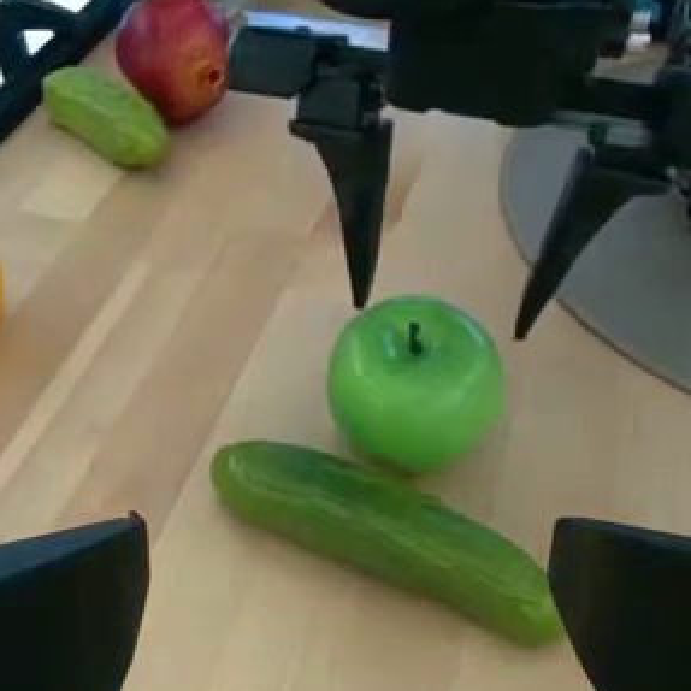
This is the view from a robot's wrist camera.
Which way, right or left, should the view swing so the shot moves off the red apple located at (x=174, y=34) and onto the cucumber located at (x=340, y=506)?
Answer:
right
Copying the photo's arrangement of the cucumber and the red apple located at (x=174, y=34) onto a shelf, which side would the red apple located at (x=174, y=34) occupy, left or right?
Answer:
left
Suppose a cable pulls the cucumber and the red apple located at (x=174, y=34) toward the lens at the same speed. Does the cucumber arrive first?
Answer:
yes
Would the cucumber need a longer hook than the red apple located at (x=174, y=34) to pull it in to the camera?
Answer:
no
